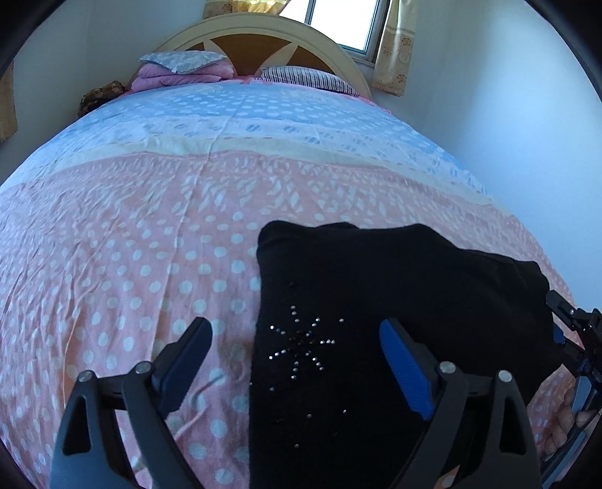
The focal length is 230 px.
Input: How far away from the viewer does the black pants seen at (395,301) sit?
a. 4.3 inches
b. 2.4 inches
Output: a
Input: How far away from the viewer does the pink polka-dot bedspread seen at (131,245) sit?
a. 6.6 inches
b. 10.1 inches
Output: a
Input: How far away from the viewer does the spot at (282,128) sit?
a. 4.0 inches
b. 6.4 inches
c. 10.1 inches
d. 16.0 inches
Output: d
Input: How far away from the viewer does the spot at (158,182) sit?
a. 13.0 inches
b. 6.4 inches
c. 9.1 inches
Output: c
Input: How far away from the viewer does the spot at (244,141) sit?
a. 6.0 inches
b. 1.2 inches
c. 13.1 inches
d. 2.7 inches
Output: c
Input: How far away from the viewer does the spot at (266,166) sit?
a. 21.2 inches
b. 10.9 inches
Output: b
